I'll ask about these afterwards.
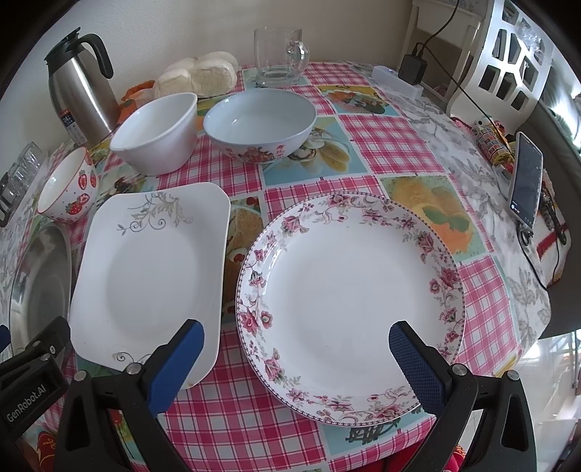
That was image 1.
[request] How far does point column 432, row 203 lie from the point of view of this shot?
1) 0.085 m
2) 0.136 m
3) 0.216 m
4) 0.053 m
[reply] 3
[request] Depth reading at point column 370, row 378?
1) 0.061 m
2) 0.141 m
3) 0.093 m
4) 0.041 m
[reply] 2
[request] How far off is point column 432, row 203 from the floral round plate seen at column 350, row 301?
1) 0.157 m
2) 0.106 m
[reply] 1
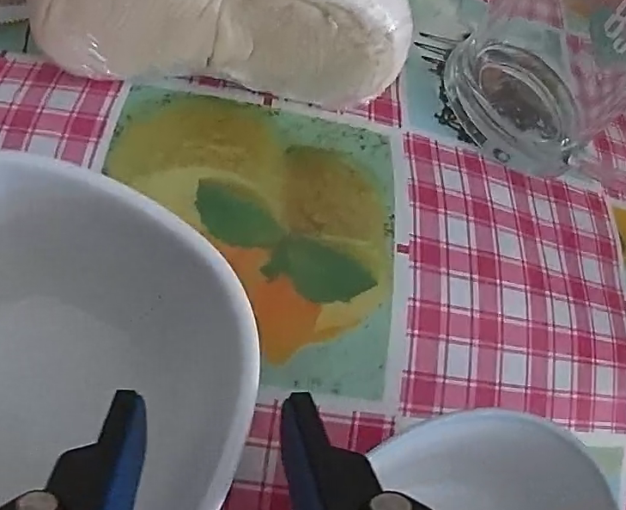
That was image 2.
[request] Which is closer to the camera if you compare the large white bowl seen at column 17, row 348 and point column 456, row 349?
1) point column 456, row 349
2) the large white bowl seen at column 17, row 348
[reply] 2
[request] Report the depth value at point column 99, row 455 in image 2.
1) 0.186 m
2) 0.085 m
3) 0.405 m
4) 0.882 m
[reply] 2
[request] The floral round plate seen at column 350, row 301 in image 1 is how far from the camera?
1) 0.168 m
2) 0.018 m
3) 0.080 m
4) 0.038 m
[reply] 1
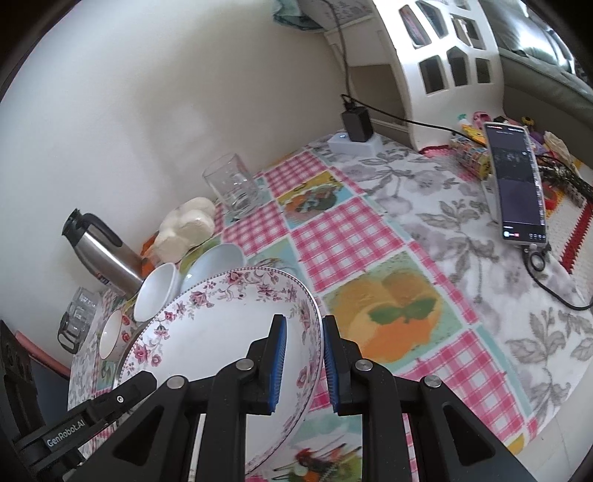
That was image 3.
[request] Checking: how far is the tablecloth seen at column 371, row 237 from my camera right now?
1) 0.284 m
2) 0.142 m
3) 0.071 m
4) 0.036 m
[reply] 1
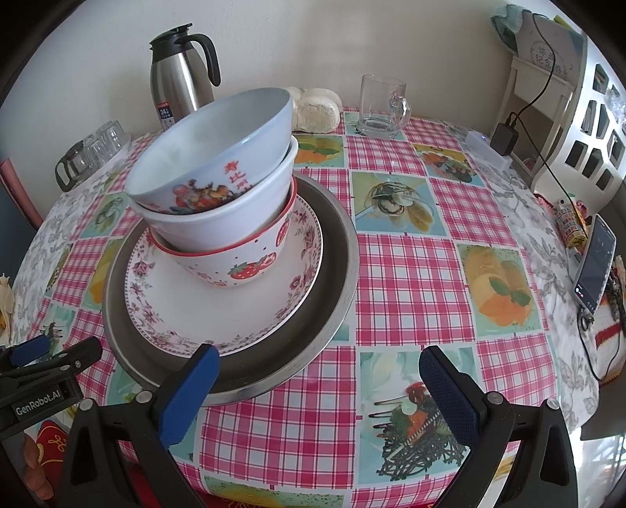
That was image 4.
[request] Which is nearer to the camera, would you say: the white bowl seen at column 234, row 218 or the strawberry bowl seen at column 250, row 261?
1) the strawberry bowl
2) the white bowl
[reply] 2
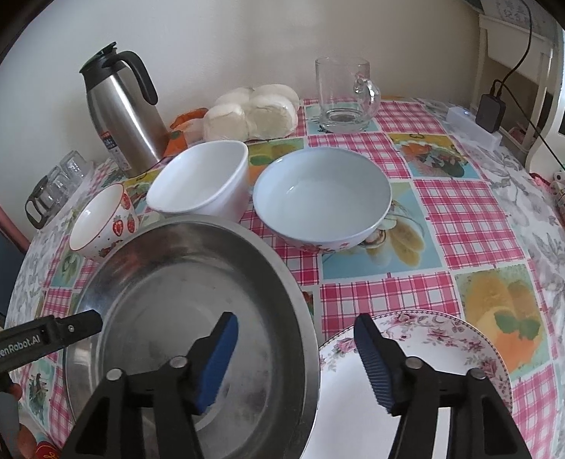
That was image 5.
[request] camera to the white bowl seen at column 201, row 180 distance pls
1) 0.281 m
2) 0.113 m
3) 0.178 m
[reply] 1
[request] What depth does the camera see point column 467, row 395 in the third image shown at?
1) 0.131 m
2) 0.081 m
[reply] 1
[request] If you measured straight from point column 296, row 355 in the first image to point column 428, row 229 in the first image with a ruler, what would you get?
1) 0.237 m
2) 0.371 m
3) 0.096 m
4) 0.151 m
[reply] 4
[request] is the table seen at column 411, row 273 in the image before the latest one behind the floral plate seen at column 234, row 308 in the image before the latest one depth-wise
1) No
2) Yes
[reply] 2
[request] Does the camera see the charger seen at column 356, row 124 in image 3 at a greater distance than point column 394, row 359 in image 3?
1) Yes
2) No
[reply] 1
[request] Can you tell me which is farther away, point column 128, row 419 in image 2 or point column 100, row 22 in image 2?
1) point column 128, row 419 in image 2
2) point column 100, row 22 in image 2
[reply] 2
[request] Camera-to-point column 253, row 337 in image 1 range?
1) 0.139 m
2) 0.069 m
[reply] 1
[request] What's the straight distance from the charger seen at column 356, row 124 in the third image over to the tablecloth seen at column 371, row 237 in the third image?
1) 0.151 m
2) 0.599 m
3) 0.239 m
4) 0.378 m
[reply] 3
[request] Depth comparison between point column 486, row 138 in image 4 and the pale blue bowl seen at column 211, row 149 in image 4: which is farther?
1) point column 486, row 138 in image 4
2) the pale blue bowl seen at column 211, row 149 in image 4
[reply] 1
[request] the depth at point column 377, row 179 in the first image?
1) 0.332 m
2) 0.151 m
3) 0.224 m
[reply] 3
